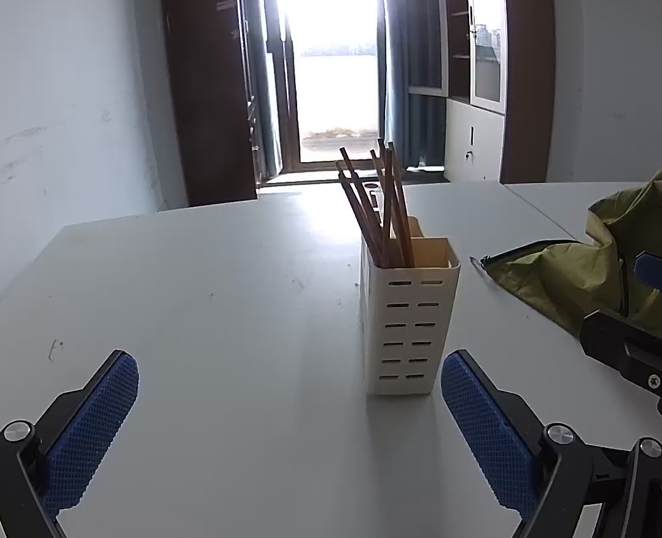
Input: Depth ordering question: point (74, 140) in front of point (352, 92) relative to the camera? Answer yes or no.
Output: Yes.
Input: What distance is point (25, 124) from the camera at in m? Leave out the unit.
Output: 0.66
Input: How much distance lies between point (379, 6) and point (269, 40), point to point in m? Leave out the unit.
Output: 0.95
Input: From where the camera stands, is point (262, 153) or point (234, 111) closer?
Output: point (234, 111)
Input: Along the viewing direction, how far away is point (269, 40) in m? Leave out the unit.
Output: 2.63
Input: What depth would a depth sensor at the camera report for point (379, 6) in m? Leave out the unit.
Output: 2.50
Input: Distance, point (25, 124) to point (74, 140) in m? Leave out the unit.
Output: 0.26
